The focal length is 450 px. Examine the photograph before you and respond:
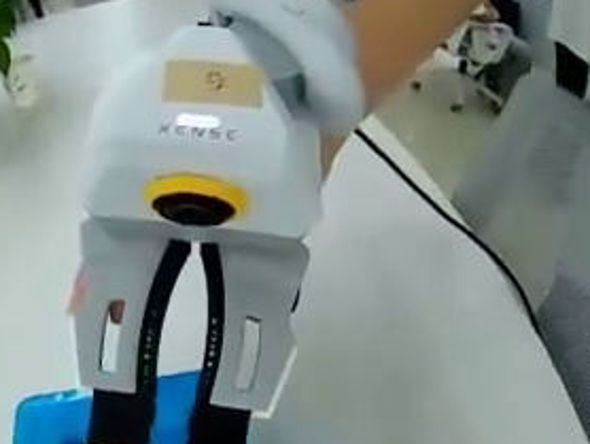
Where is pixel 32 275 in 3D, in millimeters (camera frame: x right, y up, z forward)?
(-227, -42, 341)

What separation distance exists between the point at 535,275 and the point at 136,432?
37.7cm

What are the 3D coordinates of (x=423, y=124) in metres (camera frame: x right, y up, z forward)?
(0.715, 0.532, 2.332)

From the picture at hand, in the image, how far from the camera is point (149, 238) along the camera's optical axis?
15.8 cm

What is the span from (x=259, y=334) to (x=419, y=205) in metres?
0.33

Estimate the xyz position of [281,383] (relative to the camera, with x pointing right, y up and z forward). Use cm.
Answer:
(-0.3, -5.8, 15.6)

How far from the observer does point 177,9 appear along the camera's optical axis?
119.0 centimetres

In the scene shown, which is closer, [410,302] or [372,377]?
[372,377]

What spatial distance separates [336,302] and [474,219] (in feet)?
0.65

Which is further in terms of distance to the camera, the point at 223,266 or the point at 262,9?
the point at 223,266

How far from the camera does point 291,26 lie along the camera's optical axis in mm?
119

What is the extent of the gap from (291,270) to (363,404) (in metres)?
0.15

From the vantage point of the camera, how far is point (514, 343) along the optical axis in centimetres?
32.0

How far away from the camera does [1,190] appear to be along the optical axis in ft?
1.47

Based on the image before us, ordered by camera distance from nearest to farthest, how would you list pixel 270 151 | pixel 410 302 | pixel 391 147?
pixel 270 151 → pixel 410 302 → pixel 391 147

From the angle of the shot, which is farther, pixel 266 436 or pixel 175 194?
pixel 266 436

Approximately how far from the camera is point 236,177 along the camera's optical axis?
0.11 metres

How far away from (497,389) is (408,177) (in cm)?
25.0

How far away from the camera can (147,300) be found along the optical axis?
0.15m

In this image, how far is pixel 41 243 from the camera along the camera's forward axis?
377 millimetres

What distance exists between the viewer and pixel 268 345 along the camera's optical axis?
15.8 centimetres

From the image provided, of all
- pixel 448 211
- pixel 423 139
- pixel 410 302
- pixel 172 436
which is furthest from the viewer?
pixel 423 139

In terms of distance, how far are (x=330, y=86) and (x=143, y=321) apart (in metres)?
0.10
